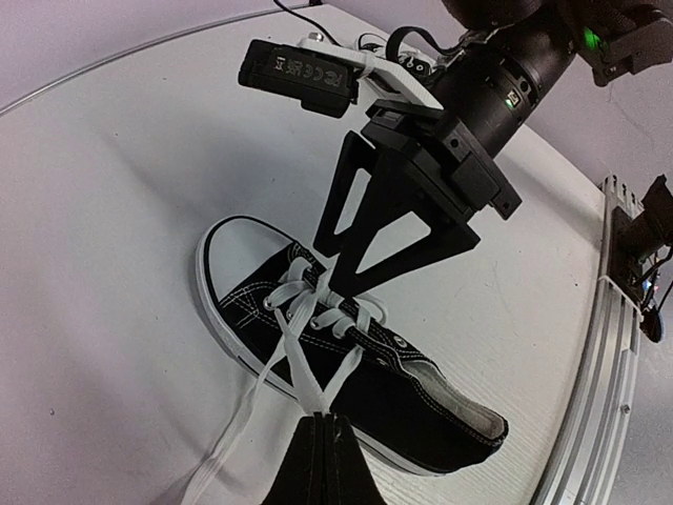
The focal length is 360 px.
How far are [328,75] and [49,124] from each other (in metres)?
0.37

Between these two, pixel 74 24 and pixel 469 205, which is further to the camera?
pixel 74 24

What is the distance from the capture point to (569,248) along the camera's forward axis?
0.41 meters

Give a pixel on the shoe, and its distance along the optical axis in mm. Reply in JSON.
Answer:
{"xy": [368, 368], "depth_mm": 217}

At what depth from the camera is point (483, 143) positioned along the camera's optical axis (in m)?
0.17

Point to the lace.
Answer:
(298,358)

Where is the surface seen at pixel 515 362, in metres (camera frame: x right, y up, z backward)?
(0.177, -0.109, -0.293)

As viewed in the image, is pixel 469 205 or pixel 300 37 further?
pixel 300 37

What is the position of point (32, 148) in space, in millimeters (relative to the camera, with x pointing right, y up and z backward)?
(-325, 107, -291)

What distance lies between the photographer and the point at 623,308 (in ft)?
1.18

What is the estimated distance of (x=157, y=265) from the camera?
0.867 ft

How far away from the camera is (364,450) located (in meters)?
0.22

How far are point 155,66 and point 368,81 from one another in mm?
386

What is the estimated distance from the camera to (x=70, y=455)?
0.555ft

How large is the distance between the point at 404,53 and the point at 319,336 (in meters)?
0.42

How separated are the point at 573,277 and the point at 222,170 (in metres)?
0.43

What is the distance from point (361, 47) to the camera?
502 mm

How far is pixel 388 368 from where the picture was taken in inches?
8.36

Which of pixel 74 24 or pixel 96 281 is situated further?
pixel 74 24
